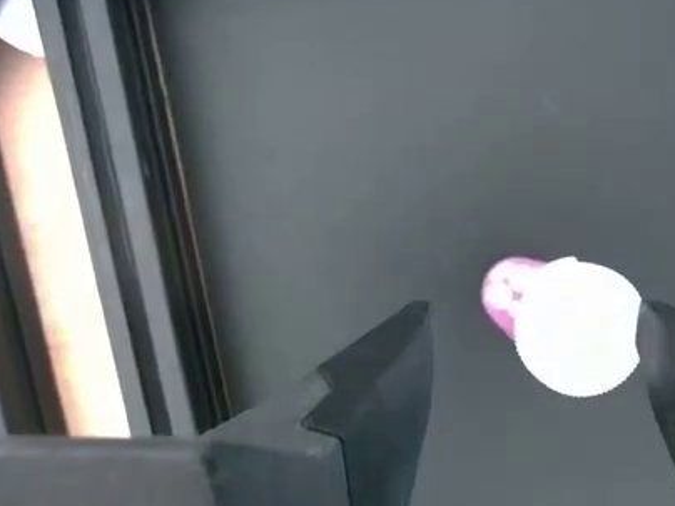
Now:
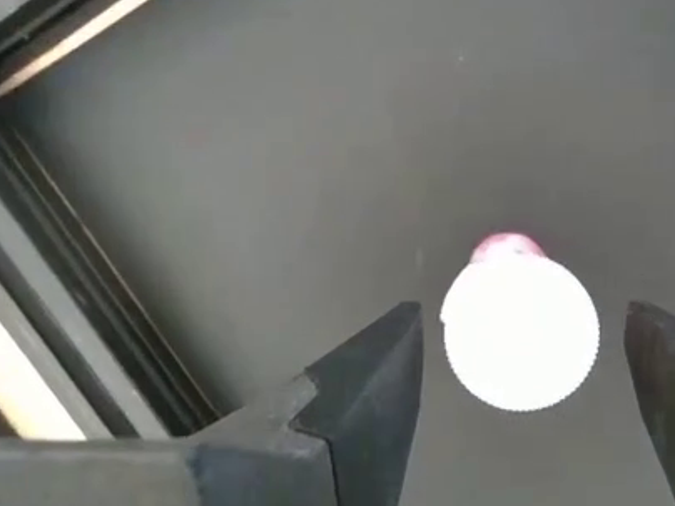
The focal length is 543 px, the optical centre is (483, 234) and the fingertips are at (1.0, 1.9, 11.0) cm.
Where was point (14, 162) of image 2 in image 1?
[135, 29]
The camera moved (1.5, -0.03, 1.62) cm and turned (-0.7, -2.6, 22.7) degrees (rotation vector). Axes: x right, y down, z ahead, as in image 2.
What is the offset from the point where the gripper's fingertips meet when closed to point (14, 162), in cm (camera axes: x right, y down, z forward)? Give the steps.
Same point in image 1: (135, 29)
Lens distortion: small
With the camera's turn undone = (135, 29) rotated by (0.7, 2.6, -22.7) degrees = (116, 170)
Parallax in x = 116 − 14 = 102 px
Pixels from centre = 116 − 483 = -367 px
Depth = (focal length × move right − pixels from centre × move ahead) ÷ parallax = (543 × 1.5 − (-367) × 1.62) ÷ 102 = (814.5 − (-594.54)) ÷ 102 = 1409.04 ÷ 102 = 13.8 cm
Right of the camera ≈ -12.1 cm
Down from the camera ≈ -1.8 cm
Offset = (right, down, depth) − fingertips = (-12.1, -1.8, 13.8) − (1.0, 1.9, 11.0) = (-13.1, -3.7, 2.8) cm
Would closing now pinch that exact spot? no
